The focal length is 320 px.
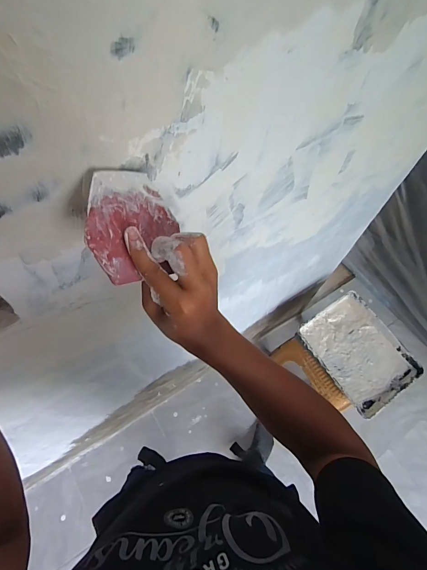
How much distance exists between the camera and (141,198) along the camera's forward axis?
1.022ft

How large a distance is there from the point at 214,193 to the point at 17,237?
239 mm

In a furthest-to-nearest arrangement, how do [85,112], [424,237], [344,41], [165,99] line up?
[424,237] > [344,41] > [165,99] > [85,112]

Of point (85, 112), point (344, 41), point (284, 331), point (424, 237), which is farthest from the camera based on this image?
point (284, 331)

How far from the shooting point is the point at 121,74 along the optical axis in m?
0.245

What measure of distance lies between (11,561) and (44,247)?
32.0 centimetres

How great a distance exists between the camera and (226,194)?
0.444 metres

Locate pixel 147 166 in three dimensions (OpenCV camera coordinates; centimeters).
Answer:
(-6.8, -12.0, 32.7)

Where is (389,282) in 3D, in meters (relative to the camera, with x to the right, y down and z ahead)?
(0.804, -0.011, 1.468)

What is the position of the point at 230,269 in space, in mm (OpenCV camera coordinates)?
(35, -32, 649)

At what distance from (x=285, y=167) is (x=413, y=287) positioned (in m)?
1.104

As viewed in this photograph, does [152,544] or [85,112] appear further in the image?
[152,544]

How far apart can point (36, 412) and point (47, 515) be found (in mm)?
914

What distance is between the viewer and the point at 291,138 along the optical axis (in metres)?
0.432

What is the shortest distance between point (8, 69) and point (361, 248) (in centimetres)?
154.4

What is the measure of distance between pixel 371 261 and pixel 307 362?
26.30 inches

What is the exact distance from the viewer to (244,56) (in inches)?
11.56

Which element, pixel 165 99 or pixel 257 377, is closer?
pixel 165 99

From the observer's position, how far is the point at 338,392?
107.3cm

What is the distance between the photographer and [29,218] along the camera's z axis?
0.965ft

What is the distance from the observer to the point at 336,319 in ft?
3.778

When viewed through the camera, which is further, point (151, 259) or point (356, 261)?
point (356, 261)

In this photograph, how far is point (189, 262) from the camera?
0.279 metres
